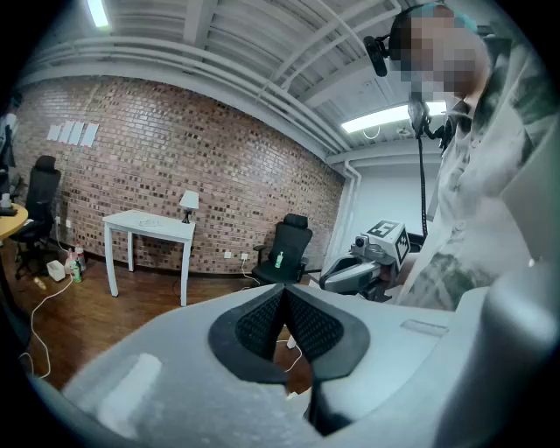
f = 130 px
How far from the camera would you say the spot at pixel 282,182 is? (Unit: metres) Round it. Close to 2.0 m.
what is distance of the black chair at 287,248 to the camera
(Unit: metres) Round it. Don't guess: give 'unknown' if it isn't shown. 1.7 m, roughly.
